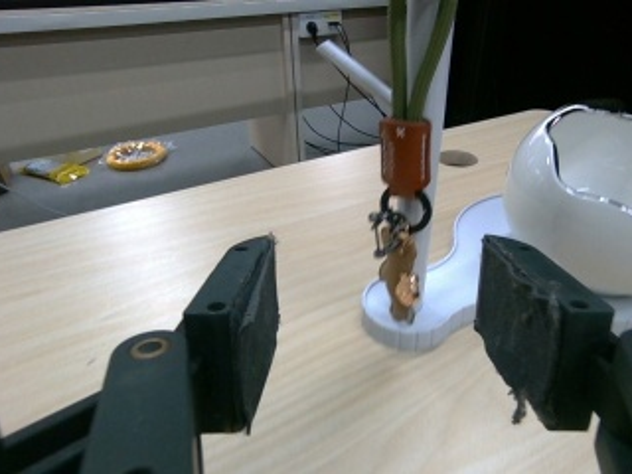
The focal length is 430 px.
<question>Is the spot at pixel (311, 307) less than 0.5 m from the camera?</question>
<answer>yes</answer>
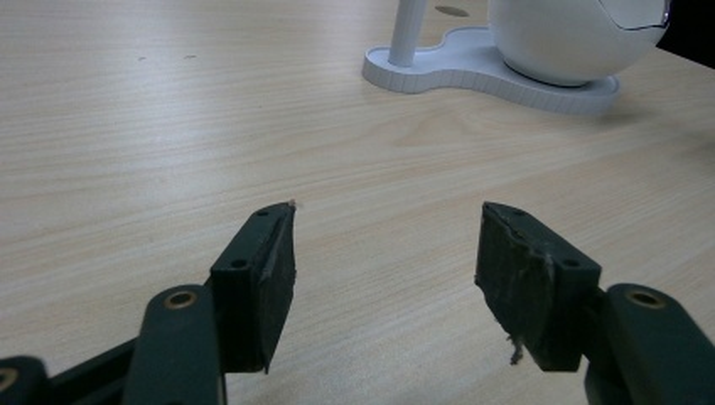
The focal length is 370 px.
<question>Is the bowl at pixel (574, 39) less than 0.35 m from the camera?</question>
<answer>yes</answer>
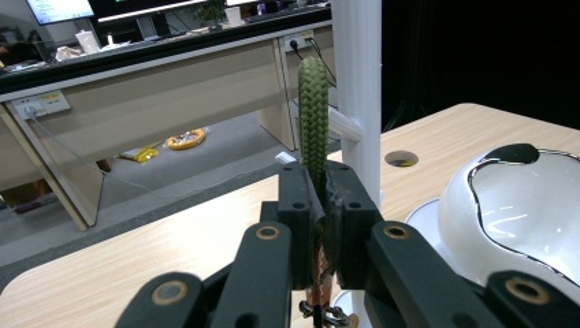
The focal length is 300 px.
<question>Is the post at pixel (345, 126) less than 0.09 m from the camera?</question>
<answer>no</answer>
